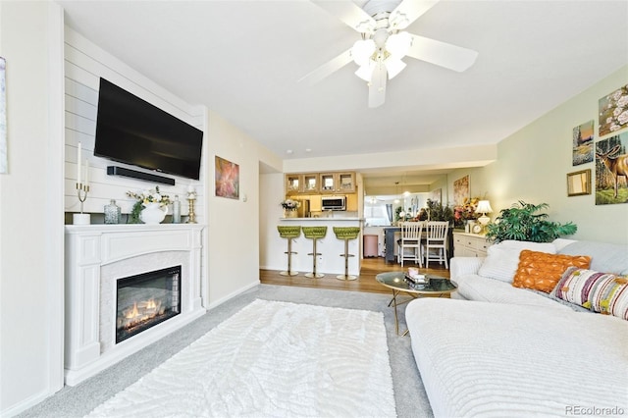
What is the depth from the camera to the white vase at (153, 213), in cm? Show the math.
Edges: (140, 213), (166, 213)
Actual size across the line of sight ≈ 24.3 cm
Apparent size = 166 - 140 = 26 px
Focal length ≈ 240 px
Distance from the camera = focal length * actual size / apparent size = 240 * 24.3 / 26 = 224.3 cm
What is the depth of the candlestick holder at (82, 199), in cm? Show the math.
Edges: (81, 182), (81, 225)
Actual size across the line of sight ≈ 30.1 cm
Apparent size = 225 - 182 = 43 px
Distance from the camera = focal length * actual size / apparent size = 240 * 30.1 / 43 = 168.0 cm
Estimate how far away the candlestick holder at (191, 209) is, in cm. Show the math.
Edges: (191, 190), (191, 223)
Actual size across the line of sight ≈ 37.3 cm
Apparent size = 223 - 190 = 33 px
Distance from the camera = focal length * actual size / apparent size = 240 * 37.3 / 33 = 271.3 cm
